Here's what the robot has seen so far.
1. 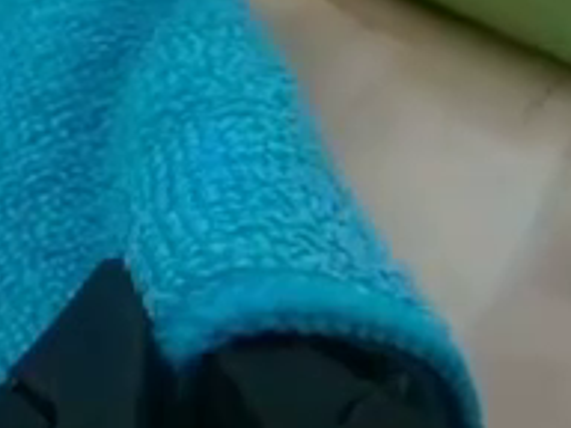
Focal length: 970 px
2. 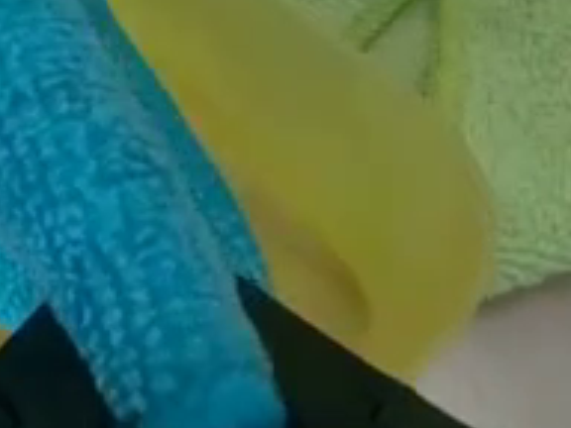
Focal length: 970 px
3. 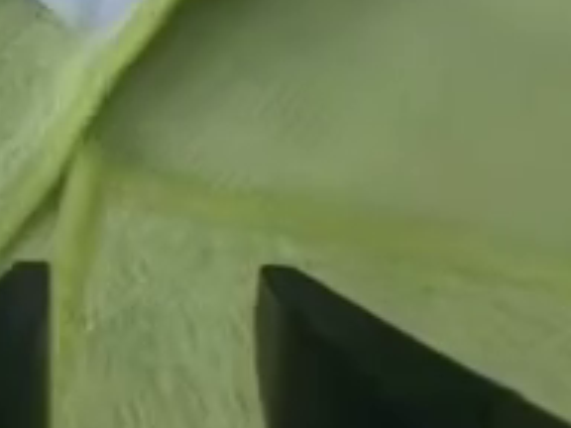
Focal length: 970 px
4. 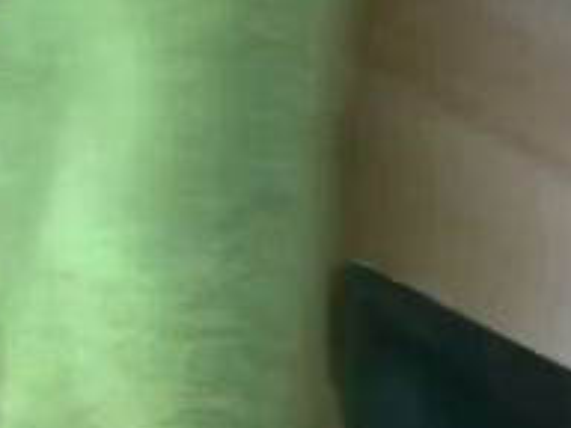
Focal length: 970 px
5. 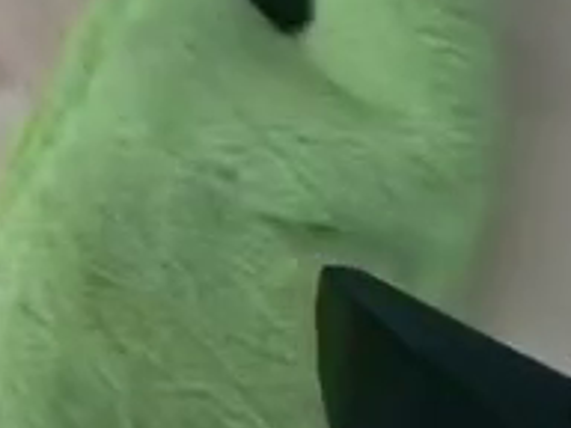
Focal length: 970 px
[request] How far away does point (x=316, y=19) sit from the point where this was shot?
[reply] ~146 millimeters
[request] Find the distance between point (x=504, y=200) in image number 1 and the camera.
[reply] ~230 millimeters
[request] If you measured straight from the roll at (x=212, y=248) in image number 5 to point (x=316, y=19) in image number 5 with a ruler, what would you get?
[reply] ~37 millimeters
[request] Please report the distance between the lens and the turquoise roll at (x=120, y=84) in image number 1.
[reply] ~126 millimeters
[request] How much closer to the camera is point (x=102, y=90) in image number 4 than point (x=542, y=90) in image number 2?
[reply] 49 millimeters
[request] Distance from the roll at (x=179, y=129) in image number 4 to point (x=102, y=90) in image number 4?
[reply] ~13 millimeters
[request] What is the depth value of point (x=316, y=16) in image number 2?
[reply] ~184 millimeters
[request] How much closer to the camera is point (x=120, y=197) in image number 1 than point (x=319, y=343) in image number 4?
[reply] 36 millimeters
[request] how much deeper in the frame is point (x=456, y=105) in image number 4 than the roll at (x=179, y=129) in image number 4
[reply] ~25 millimeters
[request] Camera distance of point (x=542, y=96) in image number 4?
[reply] ~150 millimeters
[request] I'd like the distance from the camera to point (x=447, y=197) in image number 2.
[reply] ~173 millimeters
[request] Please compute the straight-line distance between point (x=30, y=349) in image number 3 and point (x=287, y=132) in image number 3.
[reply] ~71 millimeters
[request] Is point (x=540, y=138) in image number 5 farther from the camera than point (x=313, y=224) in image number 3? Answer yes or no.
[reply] Yes
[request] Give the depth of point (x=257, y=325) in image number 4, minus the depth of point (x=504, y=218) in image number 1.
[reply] -83 millimeters
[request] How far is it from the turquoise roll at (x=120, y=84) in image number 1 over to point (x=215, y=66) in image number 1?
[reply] ~13 millimeters
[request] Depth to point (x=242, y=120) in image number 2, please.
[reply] ~179 millimeters
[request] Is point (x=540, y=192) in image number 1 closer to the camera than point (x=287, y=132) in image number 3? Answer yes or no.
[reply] No
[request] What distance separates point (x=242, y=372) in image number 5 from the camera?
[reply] ~142 millimeters
